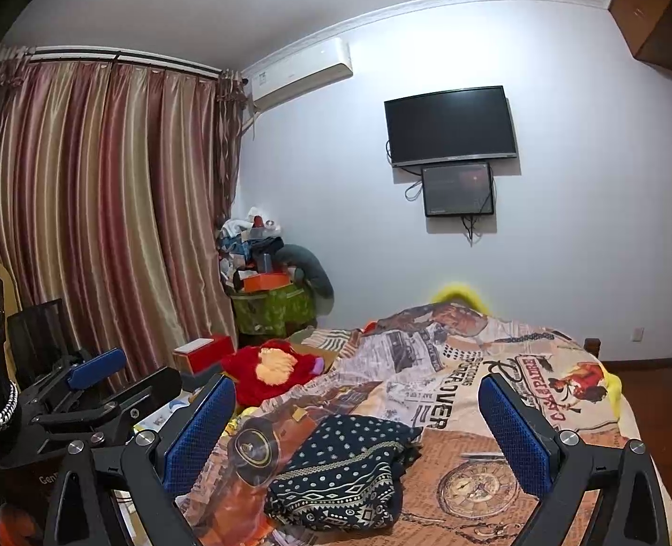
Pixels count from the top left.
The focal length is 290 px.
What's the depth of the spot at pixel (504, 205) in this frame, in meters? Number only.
1.398
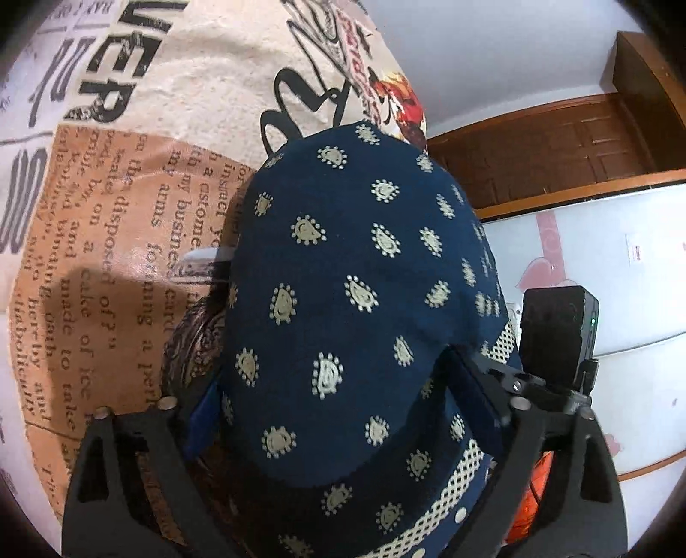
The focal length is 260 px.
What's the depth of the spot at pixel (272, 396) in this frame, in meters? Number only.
0.076
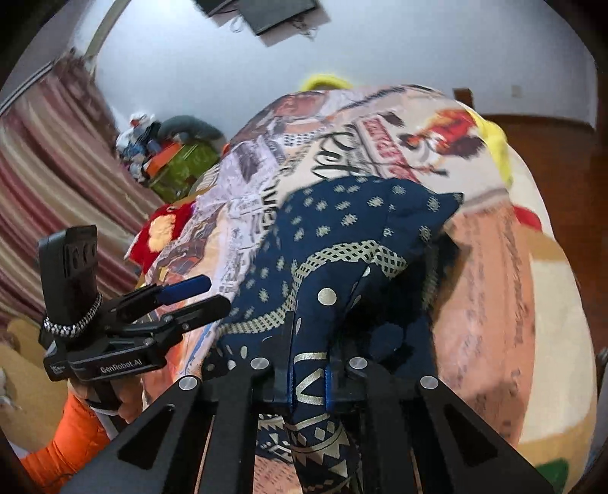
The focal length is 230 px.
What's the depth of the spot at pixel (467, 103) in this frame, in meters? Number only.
0.527
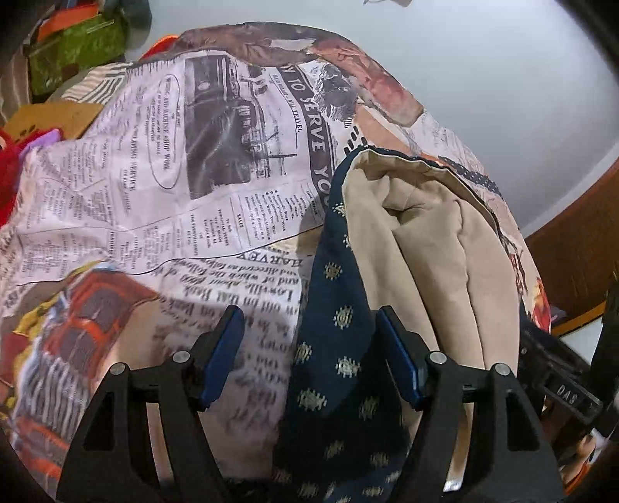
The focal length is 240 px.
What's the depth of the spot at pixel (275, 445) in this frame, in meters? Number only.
0.081
